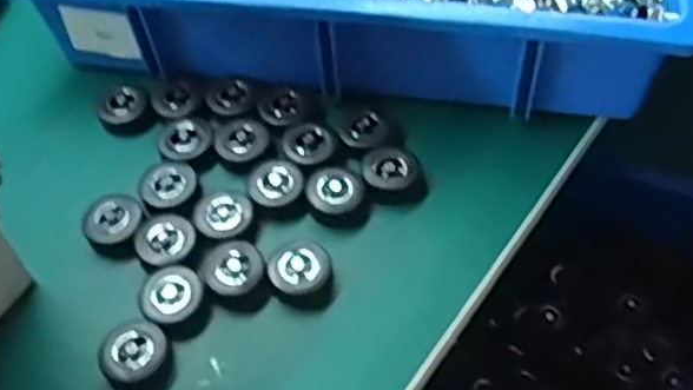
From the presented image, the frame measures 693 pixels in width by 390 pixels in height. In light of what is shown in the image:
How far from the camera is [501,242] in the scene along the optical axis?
52.0 cm

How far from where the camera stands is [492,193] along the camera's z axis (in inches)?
20.70

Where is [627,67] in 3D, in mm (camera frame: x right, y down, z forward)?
(168, -76, 465)

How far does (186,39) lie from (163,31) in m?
0.016

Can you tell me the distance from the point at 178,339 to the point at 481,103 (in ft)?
0.812

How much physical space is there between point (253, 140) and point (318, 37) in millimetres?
82

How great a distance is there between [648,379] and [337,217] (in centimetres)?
34.7

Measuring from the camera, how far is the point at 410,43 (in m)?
0.480

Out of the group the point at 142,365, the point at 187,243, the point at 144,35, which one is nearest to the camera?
the point at 142,365

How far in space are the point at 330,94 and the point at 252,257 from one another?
136 millimetres

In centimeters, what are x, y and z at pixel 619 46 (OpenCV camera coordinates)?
(15.7, -8.5, 44.8)

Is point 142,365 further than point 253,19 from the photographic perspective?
No

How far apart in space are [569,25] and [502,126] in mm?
96

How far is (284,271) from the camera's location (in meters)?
0.451

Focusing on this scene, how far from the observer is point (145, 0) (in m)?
0.488

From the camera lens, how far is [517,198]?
52.8 centimetres

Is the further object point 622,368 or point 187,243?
point 622,368

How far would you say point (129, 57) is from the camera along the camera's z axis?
0.546 m

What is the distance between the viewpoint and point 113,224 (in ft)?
1.580

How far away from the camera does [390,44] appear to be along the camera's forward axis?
483 millimetres

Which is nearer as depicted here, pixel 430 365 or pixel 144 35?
pixel 430 365

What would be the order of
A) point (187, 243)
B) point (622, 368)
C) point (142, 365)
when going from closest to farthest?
point (142, 365) → point (187, 243) → point (622, 368)

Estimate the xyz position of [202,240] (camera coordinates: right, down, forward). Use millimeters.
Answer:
(-87, 28, 468)
